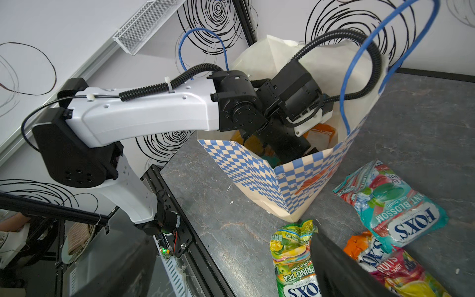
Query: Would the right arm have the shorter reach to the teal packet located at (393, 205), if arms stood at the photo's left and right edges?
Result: yes
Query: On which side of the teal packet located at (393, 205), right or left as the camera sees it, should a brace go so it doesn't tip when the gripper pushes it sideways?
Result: right
